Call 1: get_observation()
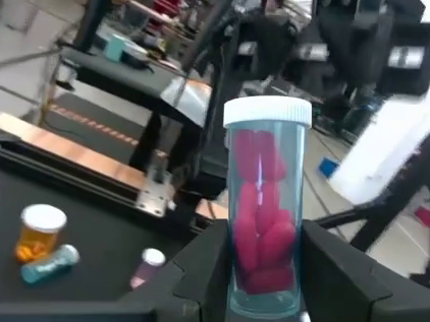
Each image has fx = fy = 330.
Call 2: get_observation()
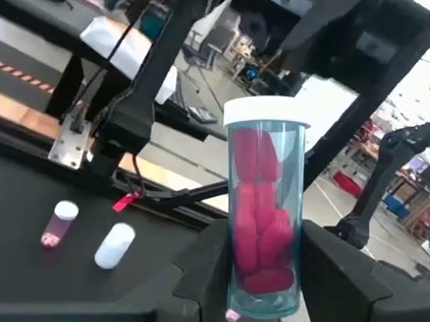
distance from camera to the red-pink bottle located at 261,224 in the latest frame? It's about 94 mm away.
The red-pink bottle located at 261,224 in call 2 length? Roughly 65 mm at its longest.
